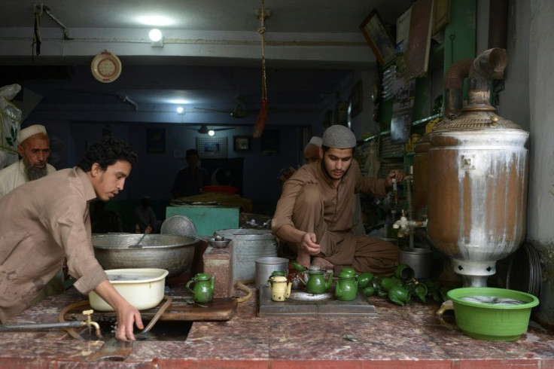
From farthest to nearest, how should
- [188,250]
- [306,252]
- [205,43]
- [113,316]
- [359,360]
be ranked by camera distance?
[205,43], [306,252], [188,250], [113,316], [359,360]

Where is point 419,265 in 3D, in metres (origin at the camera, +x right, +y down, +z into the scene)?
(1.03, 0.59, 3.71)

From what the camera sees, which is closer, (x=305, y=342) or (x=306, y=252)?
(x=305, y=342)

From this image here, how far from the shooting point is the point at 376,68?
270 inches

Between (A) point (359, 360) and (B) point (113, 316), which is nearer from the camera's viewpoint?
(A) point (359, 360)

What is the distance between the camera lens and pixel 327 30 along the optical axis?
23.0 ft

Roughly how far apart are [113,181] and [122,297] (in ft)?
2.36

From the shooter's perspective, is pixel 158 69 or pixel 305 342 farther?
pixel 158 69

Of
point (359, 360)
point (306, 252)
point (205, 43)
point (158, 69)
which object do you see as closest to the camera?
point (359, 360)

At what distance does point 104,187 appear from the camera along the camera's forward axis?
9.20ft

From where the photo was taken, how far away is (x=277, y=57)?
23.3 ft

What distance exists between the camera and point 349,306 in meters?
3.00

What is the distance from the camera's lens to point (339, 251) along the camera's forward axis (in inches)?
177

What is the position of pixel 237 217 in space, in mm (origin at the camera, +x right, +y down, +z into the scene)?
(-480, 398, 6203)

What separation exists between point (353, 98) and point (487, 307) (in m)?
6.13

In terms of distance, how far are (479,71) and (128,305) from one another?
8.19 feet

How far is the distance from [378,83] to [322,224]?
2950 mm

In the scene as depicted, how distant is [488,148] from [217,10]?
4.26 meters

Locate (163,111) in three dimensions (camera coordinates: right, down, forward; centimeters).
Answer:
(-309, -198, 1391)

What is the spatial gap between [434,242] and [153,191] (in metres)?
13.8

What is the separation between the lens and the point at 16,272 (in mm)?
2816

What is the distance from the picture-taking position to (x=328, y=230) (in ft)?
14.8

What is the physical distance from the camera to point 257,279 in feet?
11.7
